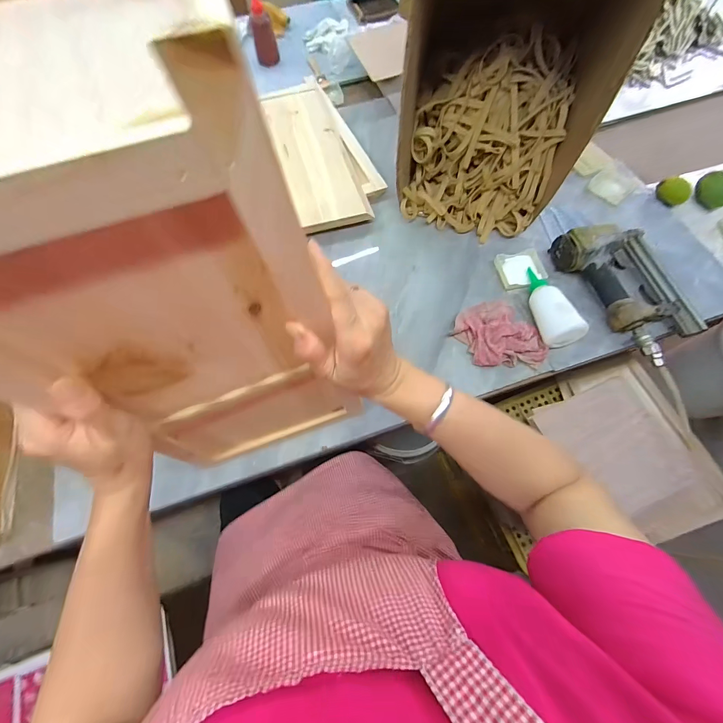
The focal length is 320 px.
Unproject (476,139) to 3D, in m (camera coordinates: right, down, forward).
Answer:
(0.201, -0.387, 0.561)

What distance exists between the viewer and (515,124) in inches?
20.98

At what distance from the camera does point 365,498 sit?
54.2cm

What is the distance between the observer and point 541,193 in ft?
1.889

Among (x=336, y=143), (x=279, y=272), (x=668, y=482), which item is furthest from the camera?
(x=336, y=143)

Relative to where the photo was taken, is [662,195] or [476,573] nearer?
[476,573]

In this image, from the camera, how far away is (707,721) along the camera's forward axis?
0.435 ft

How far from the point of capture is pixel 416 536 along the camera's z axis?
0.493 meters

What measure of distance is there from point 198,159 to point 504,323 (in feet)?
1.639

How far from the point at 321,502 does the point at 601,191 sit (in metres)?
0.830

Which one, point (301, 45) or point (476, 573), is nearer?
point (476, 573)

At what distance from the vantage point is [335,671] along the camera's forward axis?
0.191 m

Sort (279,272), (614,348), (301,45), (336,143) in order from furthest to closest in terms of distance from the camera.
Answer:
(301,45)
(336,143)
(614,348)
(279,272)

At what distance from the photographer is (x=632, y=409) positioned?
1.663ft

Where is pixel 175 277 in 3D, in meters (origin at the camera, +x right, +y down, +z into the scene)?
(-0.108, -0.049, 0.187)

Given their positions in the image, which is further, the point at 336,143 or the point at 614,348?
the point at 336,143

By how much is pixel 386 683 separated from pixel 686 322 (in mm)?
661

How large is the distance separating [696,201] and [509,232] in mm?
408

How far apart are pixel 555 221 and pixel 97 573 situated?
0.858m

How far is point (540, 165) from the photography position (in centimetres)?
55.2

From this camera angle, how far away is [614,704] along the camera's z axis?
14.8cm

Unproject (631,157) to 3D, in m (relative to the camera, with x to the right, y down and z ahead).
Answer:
(0.594, -0.449, 0.708)

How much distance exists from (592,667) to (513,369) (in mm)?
413
